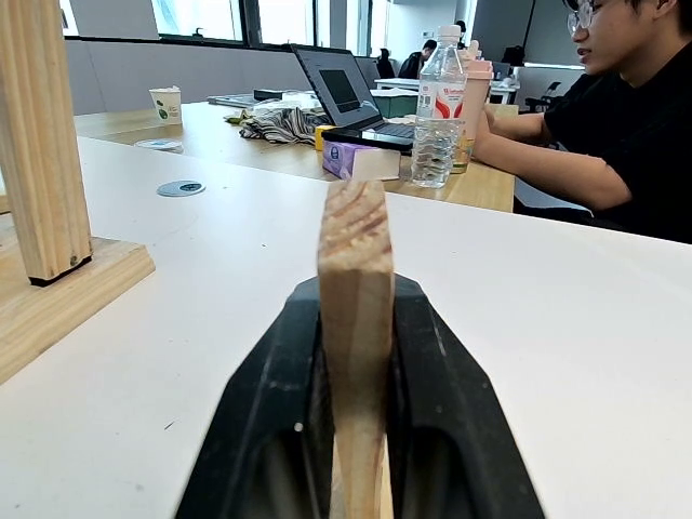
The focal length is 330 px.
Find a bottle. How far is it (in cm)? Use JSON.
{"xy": [443, 78], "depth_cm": 47.0}
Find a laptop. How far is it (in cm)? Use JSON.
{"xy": [342, 89], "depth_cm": 83.6}
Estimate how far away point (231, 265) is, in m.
0.288
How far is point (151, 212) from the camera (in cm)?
36.8
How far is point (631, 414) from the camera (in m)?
0.181
